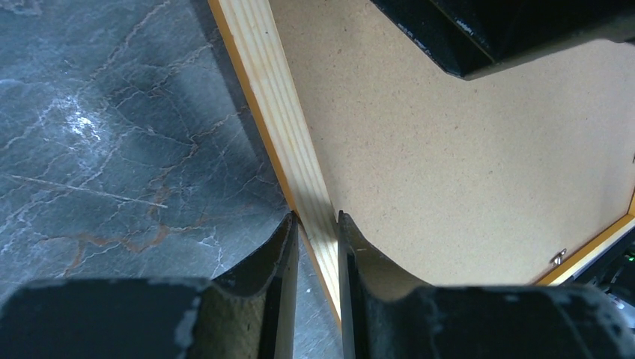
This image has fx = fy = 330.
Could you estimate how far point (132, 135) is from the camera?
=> That's 11.3 cm.
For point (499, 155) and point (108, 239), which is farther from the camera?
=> Point (499, 155) is the farther one.
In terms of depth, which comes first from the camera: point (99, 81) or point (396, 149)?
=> I'd say point (99, 81).
